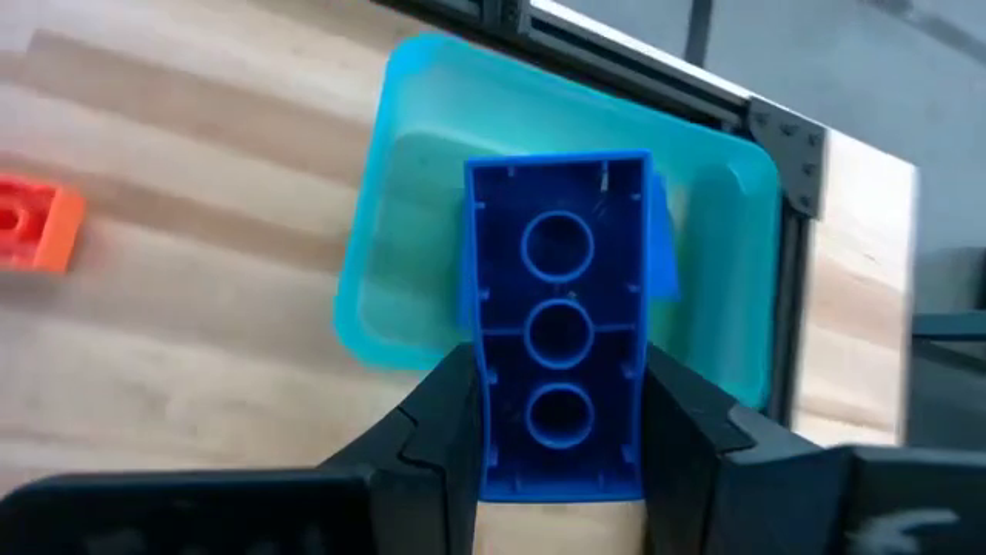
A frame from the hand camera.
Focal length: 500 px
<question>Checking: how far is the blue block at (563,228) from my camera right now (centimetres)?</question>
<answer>about 8.8 cm</answer>
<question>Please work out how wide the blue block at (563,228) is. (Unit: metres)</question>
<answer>about 0.030 m</answer>
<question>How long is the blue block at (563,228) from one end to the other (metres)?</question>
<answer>about 0.062 m</answer>
